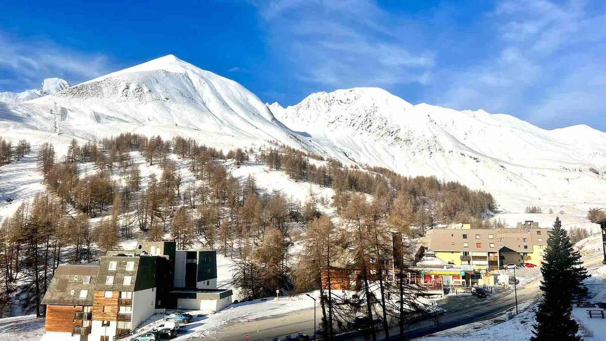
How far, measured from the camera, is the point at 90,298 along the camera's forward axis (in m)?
49.2

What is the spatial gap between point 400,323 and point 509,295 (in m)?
35.3

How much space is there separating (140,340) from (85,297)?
13191 millimetres

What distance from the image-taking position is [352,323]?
4178 cm

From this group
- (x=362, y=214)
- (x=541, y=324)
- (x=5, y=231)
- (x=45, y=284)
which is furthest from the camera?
(x=5, y=231)

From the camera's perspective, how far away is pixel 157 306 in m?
53.8

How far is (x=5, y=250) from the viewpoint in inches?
2638

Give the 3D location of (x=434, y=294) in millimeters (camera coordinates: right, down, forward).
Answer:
(17611, 16631, 58250)

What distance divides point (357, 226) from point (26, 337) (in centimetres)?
4170

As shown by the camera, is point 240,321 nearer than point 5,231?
Yes

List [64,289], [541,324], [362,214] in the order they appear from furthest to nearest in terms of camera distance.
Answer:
[64,289] → [362,214] → [541,324]

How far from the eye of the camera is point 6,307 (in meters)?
59.0

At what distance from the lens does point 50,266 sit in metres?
70.8

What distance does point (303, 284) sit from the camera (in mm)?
38625

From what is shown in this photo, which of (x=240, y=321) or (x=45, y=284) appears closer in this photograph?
(x=240, y=321)

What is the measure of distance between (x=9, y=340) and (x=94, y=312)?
8.31m

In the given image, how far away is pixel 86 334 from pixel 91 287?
504 centimetres

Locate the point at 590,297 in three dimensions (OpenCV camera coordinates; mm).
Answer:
(29123, 12887, 44062)

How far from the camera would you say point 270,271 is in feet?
224

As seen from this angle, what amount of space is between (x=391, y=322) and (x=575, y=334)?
15.3 meters

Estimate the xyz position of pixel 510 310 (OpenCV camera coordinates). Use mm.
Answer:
(21930, 14798, 46031)

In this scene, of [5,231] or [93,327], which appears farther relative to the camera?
[5,231]

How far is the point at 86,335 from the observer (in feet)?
157
